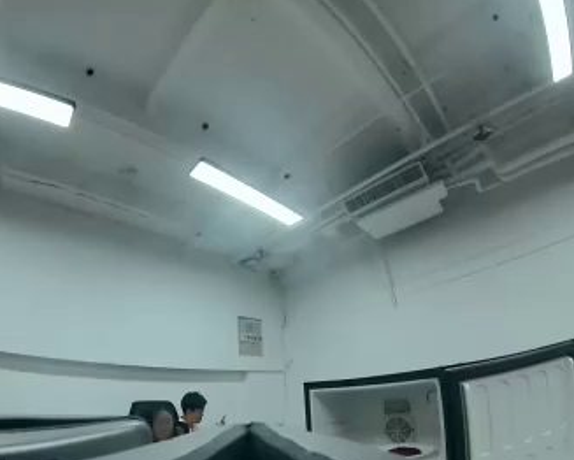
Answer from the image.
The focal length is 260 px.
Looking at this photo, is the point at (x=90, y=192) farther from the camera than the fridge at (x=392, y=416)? yes
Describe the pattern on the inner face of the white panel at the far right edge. raised vertical ridges
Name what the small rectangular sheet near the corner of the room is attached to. the white wall
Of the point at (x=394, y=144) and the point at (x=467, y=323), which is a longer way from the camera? the point at (x=394, y=144)
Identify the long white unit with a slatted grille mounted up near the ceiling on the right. It looks like an air conditioning unit.
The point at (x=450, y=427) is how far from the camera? 0.41 m
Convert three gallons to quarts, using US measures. Three US gallons is 12 quarts.
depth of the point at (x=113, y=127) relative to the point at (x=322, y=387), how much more 1.22 m
